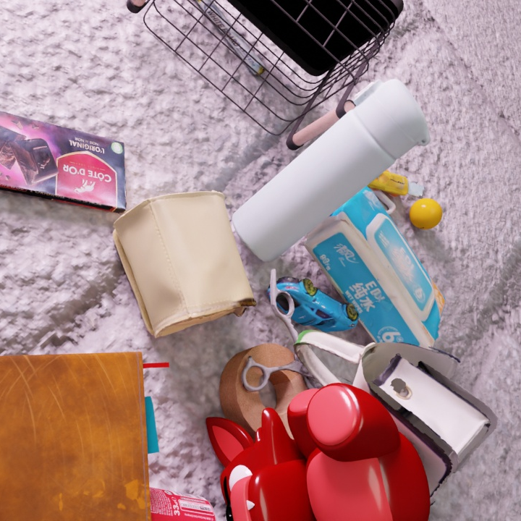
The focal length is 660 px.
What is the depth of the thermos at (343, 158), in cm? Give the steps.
Edges: (237, 235), (415, 99)
True span across the line of sight ~ 21.8 cm
Apparent span = sqrt((415 - 237)**2 + (235 - 99)**2) = 224 px
Depth = focal length * true span / apparent span = 660 * 21.8 / 224 = 64.2 cm
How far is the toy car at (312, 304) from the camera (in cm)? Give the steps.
Edges: (276, 280), (355, 327)
True span across the line of sight ~ 9.6 cm
Apparent span = sqrt((355 - 276)**2 + (327 - 280)**2) = 92 px
Depth = focal length * true span / apparent span = 660 * 9.6 / 92 = 68.9 cm
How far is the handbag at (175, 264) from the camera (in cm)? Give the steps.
Edges: (162, 195), (200, 323)
True span across the line of sight ~ 12.3 cm
Apparent span = sqrt((200 - 162)**2 + (323 - 195)**2) = 134 px
Depth = focal length * true span / apparent span = 660 * 12.3 / 134 = 60.6 cm
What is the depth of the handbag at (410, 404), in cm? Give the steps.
Edges: (303, 330), (447, 477)
True span across the line of sight ~ 18.0 cm
Apparent span = sqrt((447 - 303)**2 + (477 - 330)**2) = 206 px
Depth = focal length * true span / apparent span = 660 * 18.0 / 206 = 57.7 cm
